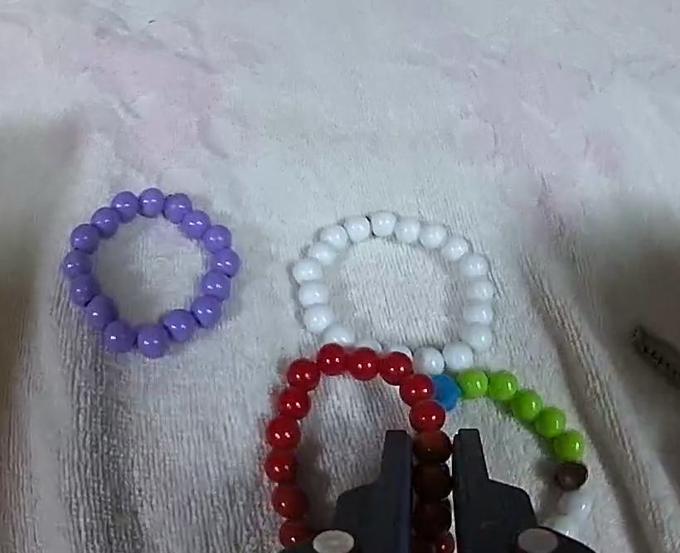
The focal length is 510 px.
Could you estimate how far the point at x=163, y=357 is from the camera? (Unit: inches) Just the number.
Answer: 5.4
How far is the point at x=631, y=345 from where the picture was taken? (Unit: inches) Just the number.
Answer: 6.2
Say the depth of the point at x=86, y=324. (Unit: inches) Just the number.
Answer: 5.4
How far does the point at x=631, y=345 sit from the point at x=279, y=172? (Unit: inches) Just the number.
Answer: 5.5
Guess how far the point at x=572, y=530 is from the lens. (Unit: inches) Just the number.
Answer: 4.7
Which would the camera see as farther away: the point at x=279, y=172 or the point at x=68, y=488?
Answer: point at x=279, y=172
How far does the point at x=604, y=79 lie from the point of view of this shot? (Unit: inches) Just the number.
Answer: 9.5
